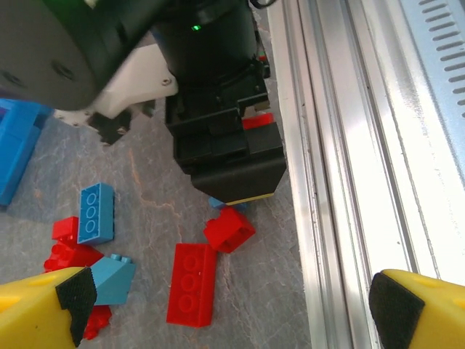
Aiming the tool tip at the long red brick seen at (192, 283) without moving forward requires 33 mm left and 111 mm down.
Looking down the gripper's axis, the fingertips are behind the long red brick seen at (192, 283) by 103 mm.
